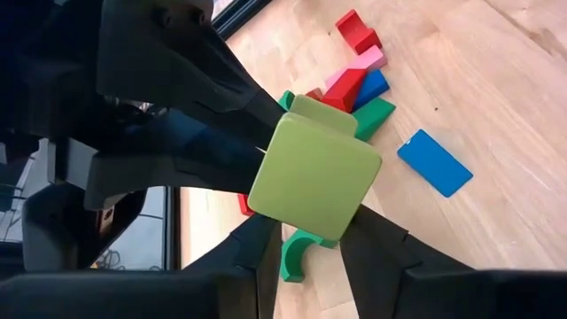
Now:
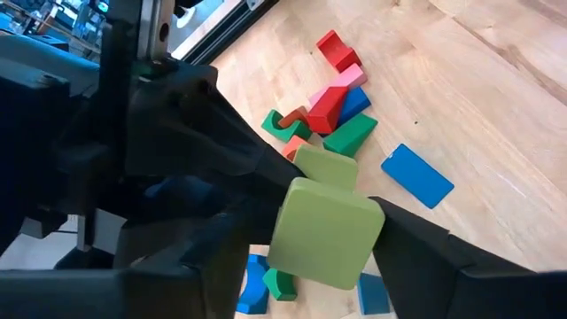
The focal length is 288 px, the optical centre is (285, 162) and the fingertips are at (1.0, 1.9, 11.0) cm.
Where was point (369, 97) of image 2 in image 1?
[388, 81]
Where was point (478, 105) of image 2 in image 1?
[504, 92]
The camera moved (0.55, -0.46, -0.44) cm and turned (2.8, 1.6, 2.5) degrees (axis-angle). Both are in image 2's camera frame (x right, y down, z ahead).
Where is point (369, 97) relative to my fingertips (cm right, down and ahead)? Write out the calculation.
Same point in image 1: (388, 81)
Lens distortion: small
With the camera's turn undone = (388, 81) rotated by (-2.8, -1.6, -2.5) degrees = (375, 93)
Parallax in x = 375 − 369 = 6 px, too small to triangulate
Depth ≈ 34.4 cm
Right of the camera = (x − centre x) × depth ÷ focal length = (369 − 285) × 34.4 ÷ 288 = 10.0 cm
Down from the camera = (y − centre y) × depth ÷ focal length = (97 − 162) × 34.4 ÷ 288 = -7.8 cm
Offset = (right, down, depth) − fingertips = (10.0, -7.8, 34.4) − (1.0, 1.9, 11.0) = (9.0, -9.7, 23.4) cm
Would closing now pinch that exact spot? no
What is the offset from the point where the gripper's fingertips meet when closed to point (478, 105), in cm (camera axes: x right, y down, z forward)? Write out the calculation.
Same point in image 1: (504, 92)
Lens distortion: small
With the camera's turn undone = (504, 92) rotated by (-2.8, -1.6, -2.5) degrees = (486, 99)
Parallax in x = 486 − 478 = 8 px, too small to triangulate
Depth ≈ 26.8 cm
Right of the camera ≈ 18.2 cm
Down from the camera ≈ -5.3 cm
Offset = (right, down, depth) − fingertips = (18.2, -5.3, 26.8) − (1.0, 1.9, 11.0) = (17.2, -7.2, 15.8) cm
Would closing now pinch that exact spot? no
